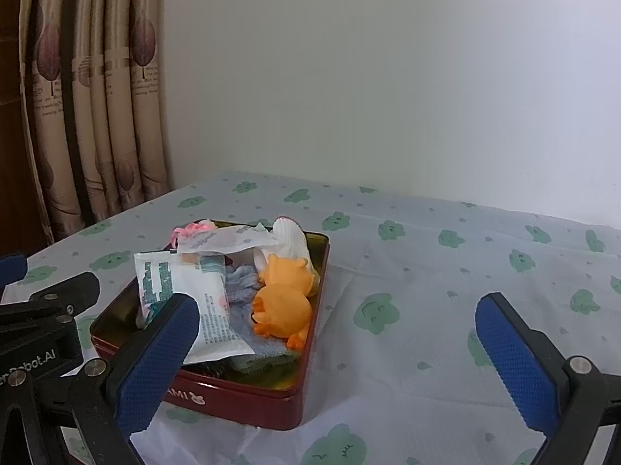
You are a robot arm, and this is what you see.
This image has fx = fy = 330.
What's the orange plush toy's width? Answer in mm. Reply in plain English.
A grasp on the orange plush toy requires a jaw opening of about 47 mm.
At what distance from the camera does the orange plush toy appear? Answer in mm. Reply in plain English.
From where the picture was taken, the orange plush toy is about 261 mm away.
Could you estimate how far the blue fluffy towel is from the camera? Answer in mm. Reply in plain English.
The estimated depth of the blue fluffy towel from the camera is 292 mm.
